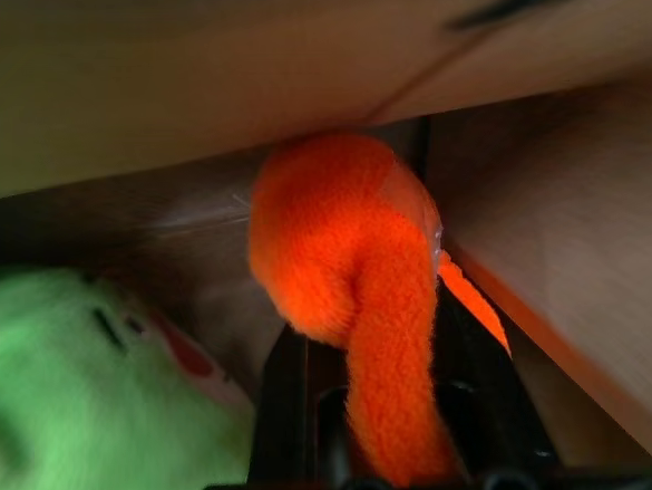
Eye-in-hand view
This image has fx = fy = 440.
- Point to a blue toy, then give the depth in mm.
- I don't see the blue toy anywhere in the frame.
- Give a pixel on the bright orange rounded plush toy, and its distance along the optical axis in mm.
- (342, 265), 70 mm
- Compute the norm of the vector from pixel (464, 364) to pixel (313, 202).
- It comes to 35 mm.
